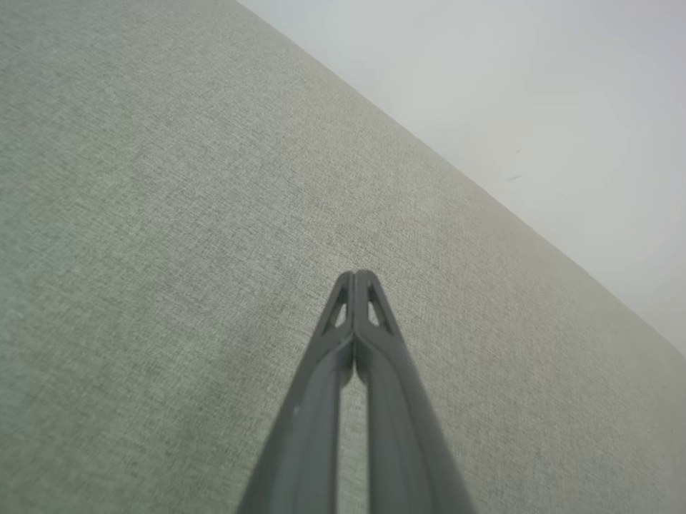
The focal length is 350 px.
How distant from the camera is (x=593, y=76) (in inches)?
19.79

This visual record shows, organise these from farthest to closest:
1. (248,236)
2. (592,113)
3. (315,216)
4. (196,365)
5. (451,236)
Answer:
(592,113)
(451,236)
(315,216)
(248,236)
(196,365)

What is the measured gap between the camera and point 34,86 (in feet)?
0.57

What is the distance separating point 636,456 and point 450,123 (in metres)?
0.51

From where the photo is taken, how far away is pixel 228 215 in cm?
18.5

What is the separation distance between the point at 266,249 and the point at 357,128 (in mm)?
192

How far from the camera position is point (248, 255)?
0.18 m

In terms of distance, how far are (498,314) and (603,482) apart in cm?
13.1

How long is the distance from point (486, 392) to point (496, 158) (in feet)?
1.65

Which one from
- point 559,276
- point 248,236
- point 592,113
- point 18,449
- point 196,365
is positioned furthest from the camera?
point 592,113

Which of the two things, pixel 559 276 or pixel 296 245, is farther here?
pixel 559 276

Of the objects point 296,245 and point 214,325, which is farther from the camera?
point 296,245

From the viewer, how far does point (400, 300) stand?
8.43 inches

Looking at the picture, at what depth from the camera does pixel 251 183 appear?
206 mm

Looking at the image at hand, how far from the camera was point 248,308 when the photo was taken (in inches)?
6.39

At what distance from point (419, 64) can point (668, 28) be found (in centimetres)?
33.6

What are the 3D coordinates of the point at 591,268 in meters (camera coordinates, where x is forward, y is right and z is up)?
(0.683, 0.502, -0.023)

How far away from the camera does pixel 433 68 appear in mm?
545

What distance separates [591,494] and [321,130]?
1.047ft

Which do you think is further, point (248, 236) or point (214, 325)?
point (248, 236)

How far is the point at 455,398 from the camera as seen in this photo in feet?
0.64

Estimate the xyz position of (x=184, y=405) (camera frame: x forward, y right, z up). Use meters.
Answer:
(0.130, -0.060, -0.056)

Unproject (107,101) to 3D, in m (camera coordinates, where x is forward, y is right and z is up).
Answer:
(0.191, -0.127, 0.085)
